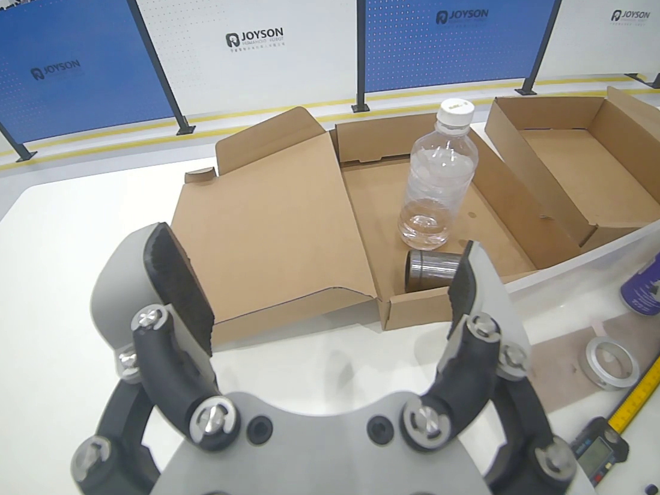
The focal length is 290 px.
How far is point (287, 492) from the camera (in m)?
0.050
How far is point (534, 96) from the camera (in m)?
0.495
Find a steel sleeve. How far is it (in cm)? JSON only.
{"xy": [432, 270], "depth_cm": 29.6}
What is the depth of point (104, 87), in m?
2.043
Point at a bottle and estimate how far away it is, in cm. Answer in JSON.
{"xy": [435, 187], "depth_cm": 29.5}
